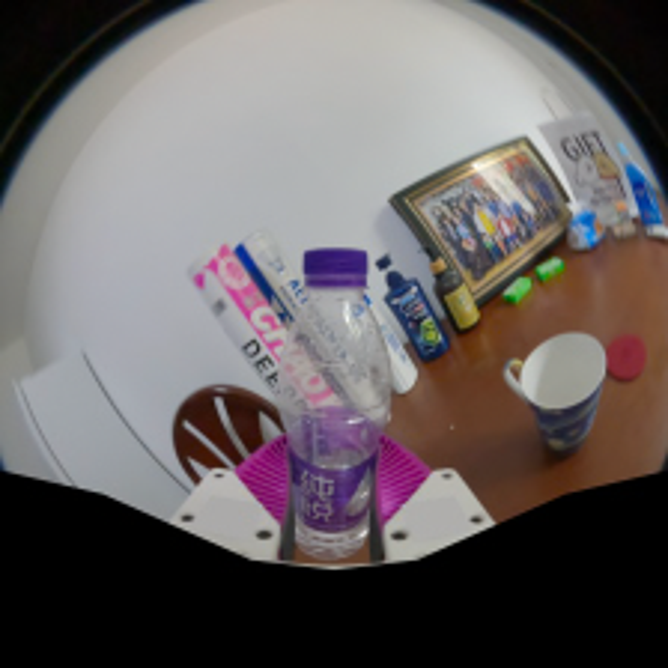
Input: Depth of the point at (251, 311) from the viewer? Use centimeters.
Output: 29.5cm
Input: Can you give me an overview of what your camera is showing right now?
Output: My gripper is around a clear plastic bottle with a purple cap and a purple label, near a brown wooden table against a pale wall. On the table are a patterned mug, a red round item, small green objects, several bottles and a framed group photo. Part of a brown chair back is visible on the left.
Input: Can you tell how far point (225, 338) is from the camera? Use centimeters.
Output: 70.2cm
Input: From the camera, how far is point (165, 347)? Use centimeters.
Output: 71.2cm
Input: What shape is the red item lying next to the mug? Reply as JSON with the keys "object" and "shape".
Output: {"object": "red item next to the mug", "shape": "round"}
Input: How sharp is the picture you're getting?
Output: It is somewhat soft and blurry, so fine details and small print are hard to make out.
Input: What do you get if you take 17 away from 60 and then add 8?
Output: You get 51.
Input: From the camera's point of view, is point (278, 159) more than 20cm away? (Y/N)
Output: Y
